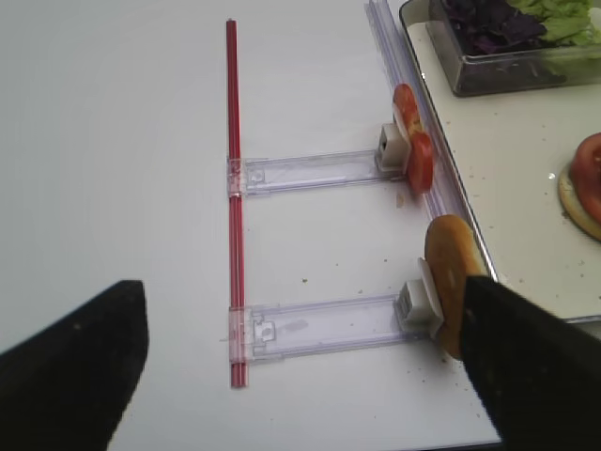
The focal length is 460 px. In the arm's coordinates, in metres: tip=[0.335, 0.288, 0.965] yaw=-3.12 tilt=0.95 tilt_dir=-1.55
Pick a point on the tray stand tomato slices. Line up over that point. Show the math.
Tray stand tomato slices: at (413, 150)
Spot straight below the gripper: (301, 426)
Offset right in the picture ≈ 0.087 m
Offset up in the picture ≈ 0.184 m
Picture right, in the arm's axes = (cos(yaw), sin(yaw)) = (cos(-3.12), sin(-3.12)) = (-1.000, -0.022)
Picture up, in the arm's axes = (-sin(yaw), cos(yaw)) = (0.022, -1.000)
Move = offset right × picture right + offset up × picture up = 0.087 × (-1.000, -0.022) + 0.184 × (0.022, -1.000) = (-0.083, -0.186) m
Target = tip + move = (0.335, 0.288) + (-0.083, -0.186) = (0.252, 0.102) m
Length of the move = √((-0.083)² + (-0.186)²) = 0.204 m
Lined up before the move (within 0.02 m)? 0.204 ≥ 0.02, so no
